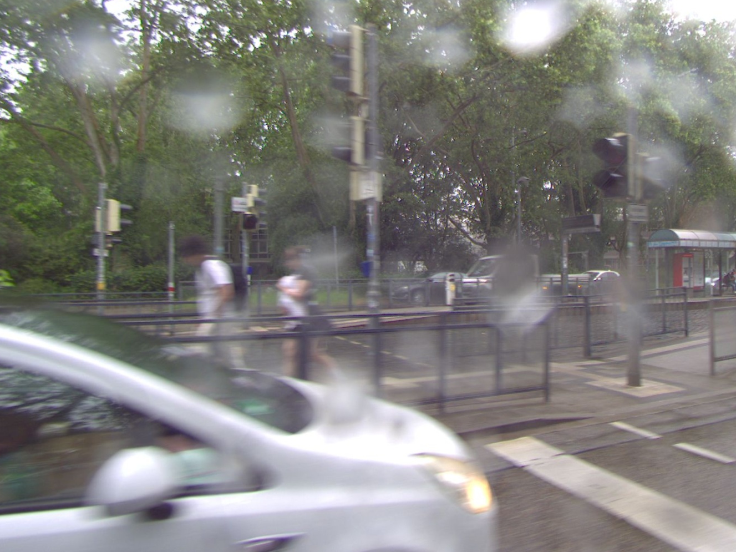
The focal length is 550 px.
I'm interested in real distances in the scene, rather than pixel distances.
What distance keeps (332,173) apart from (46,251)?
17.1 meters

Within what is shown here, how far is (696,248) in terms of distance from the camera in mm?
24913

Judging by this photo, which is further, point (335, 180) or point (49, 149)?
point (335, 180)

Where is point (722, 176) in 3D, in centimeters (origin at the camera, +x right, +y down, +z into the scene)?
(2606, -705, 3748)

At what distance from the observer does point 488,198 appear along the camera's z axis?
36342 millimetres

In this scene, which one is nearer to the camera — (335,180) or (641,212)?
(641,212)

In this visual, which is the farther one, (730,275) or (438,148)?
(438,148)

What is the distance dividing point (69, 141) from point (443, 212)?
20.1 meters

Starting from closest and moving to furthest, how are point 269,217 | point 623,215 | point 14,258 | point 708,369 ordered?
point 623,215, point 708,369, point 14,258, point 269,217

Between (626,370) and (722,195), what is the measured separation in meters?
40.5

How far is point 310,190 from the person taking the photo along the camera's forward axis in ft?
102

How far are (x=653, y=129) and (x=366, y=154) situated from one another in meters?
3.60

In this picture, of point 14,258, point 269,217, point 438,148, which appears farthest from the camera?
point 438,148

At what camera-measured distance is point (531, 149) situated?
31798mm

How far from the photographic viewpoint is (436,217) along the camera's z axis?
33.4 m

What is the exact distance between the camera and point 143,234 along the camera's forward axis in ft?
89.1

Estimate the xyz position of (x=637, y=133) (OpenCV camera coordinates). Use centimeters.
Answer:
(338, -171, 649)

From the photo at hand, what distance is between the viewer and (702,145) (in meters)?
36.9

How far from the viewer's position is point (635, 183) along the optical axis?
6.67 m

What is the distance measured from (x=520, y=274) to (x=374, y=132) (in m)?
16.6

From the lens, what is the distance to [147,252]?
1062 inches

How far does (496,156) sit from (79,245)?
2199cm

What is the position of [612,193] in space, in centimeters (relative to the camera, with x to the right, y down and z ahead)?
(313, -102, 669)
